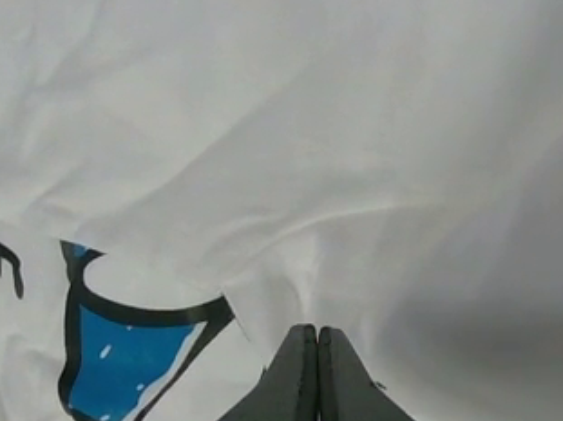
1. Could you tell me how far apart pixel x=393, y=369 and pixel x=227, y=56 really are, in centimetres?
9.9 cm
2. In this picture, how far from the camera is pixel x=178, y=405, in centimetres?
24.3 cm
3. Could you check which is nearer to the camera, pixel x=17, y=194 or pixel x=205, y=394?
pixel x=205, y=394
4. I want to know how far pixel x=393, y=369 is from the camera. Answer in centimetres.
19.1 cm
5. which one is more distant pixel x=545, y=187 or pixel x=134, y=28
pixel x=134, y=28
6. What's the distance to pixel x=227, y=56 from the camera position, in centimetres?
20.5 cm
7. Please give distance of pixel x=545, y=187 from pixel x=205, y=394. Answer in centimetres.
13.2 cm
